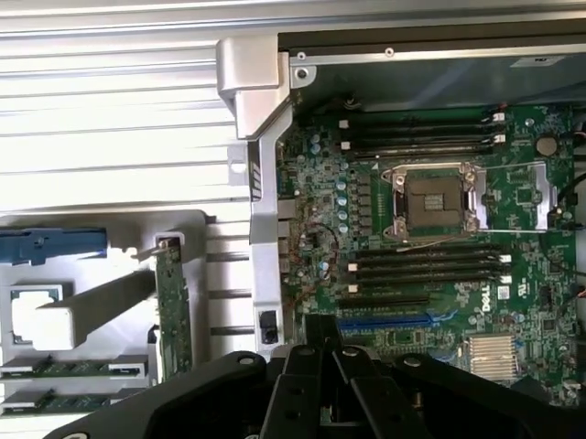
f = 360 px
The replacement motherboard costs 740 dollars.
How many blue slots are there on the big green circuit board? One
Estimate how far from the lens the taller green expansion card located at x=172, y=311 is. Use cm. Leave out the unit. 32.1
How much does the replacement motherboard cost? 740 dollars
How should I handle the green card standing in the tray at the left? Hold it gently by its edges and avoid touching the chips or contacts.
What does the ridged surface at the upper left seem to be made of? Silvery metal
